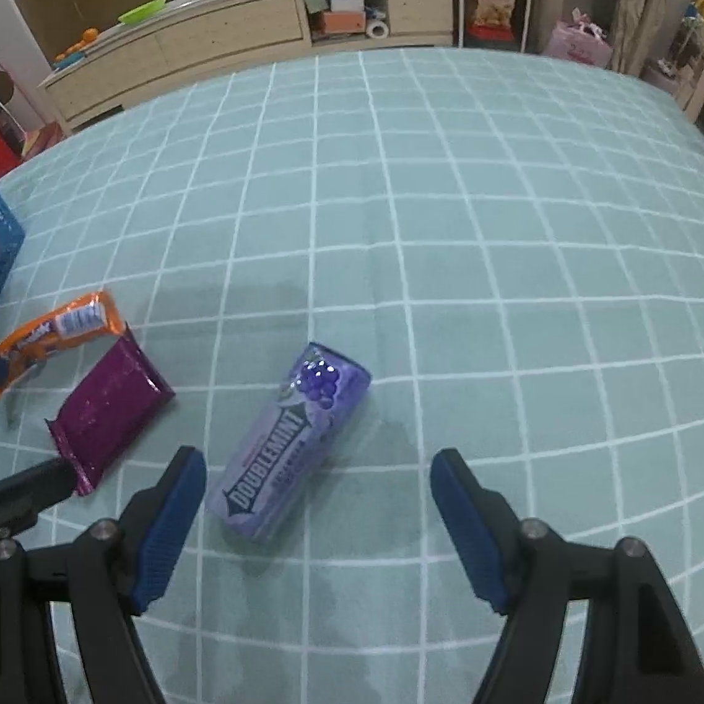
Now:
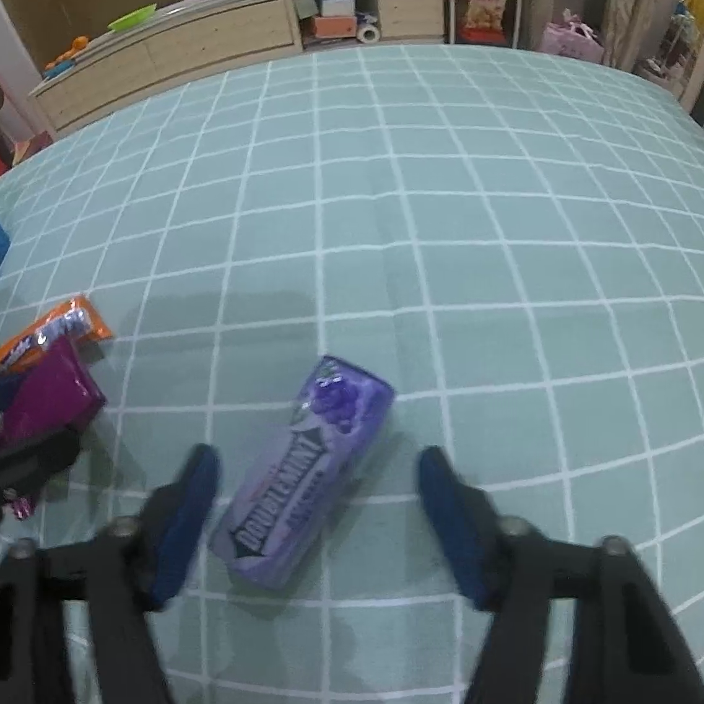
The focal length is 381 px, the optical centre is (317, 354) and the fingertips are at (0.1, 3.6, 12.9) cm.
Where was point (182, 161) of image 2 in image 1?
[190, 162]
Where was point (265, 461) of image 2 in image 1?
[256, 432]
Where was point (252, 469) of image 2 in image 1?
[245, 439]
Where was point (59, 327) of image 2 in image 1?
[76, 318]
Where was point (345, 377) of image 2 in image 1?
[327, 361]
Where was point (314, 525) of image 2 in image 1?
[296, 488]
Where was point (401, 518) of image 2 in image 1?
[376, 487]
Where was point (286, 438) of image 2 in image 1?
[275, 412]
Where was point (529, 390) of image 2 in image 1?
[495, 378]
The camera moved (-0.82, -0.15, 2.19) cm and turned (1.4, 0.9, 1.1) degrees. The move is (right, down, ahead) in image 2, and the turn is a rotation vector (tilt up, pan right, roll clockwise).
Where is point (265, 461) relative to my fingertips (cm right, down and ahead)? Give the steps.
Same point in image 1: (256, 432)
Lens distortion: too large to triangulate
Depth by eye: about 12.2 cm
Right of the camera: about -1.7 cm
Down from the camera: about 3.6 cm
From the fingertips = (right, down, depth) - fingertips = (-1.7, 3.6, 12.2) - (0.1, 3.6, 12.9) = (-1.8, 0.0, -0.7) cm
If I closed now, would that point be between the fingertips? yes
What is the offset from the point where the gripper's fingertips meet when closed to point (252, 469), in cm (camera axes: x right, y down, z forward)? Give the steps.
Same point in image 1: (245, 439)
Lens distortion: too large to triangulate
Depth by eye: about 12.2 cm
Right of the camera: about -2.2 cm
Down from the camera: about 3.9 cm
From the fingertips = (right, down, depth) - fingertips = (-2.2, 3.9, 12.2) - (0.1, 3.6, 12.9) = (-2.3, 0.3, -0.7) cm
If I closed now, would that point be between the fingertips? maybe
